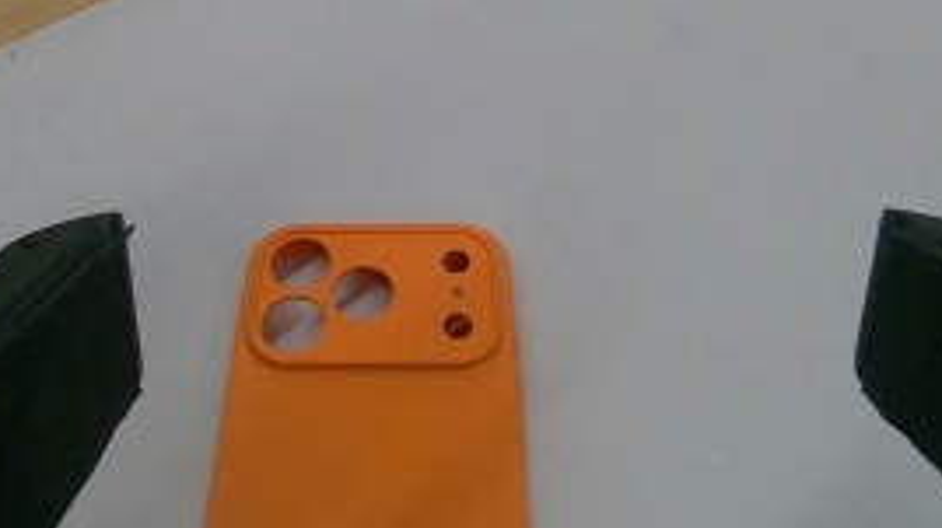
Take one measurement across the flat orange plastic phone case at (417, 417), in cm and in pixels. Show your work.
Real size ~ 7.5 cm
Edge pixels: (222, 417), (523, 417)
Size in the image = 523 - 222 = 301 px
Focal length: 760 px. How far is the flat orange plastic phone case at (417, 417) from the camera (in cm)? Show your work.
Depth = focal length * real size / size in the image = 760 * 7.5 / 301 = 18.9 cm
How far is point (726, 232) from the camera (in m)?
0.236
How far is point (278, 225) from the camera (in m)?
0.240
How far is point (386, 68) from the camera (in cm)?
28.3
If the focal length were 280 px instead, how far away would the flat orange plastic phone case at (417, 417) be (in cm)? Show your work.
Depth = focal length * real size / size in the image = 280 * 7.5 / 301 = 7.0 cm
